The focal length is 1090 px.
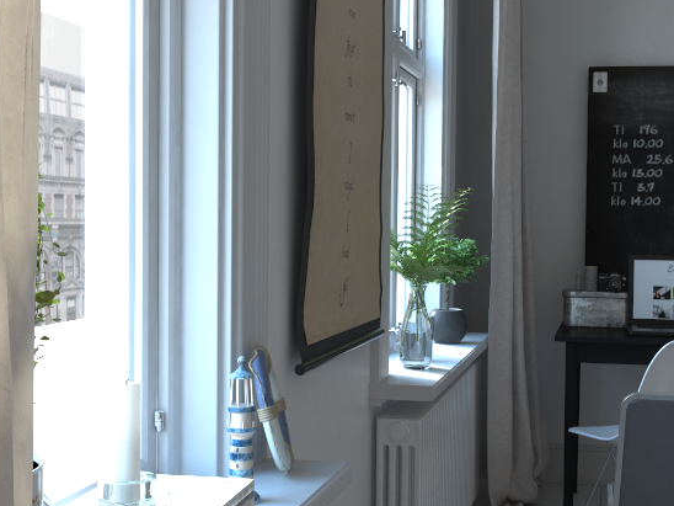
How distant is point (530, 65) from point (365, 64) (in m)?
2.42

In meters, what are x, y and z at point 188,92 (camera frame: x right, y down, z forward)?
(-0.25, -0.27, 1.89)

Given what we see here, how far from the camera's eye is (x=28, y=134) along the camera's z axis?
0.86m

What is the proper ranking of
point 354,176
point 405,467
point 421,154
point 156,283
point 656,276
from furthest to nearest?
point 656,276, point 421,154, point 405,467, point 354,176, point 156,283

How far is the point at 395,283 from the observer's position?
374 cm

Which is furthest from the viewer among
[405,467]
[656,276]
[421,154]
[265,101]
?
[656,276]

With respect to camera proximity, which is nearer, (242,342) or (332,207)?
(242,342)

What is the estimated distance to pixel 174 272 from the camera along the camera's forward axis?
6.17ft

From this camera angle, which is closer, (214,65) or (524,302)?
(214,65)

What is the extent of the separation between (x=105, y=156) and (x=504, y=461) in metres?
2.95

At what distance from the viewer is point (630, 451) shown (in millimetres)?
2626

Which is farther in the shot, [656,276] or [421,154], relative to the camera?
[656,276]

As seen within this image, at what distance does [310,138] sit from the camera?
227 centimetres

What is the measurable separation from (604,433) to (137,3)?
270 cm

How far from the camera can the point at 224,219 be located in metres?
1.90

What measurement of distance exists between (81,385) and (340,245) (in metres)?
0.98

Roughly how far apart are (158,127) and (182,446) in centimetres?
55

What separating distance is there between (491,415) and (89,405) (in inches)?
109

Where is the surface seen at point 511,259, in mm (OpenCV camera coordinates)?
(685, 24, 4254)

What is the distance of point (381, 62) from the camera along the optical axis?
293 cm

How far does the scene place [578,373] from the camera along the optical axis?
477 cm

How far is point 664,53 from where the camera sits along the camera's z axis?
484 cm

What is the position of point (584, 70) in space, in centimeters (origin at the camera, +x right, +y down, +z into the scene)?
(113, -83, 493)
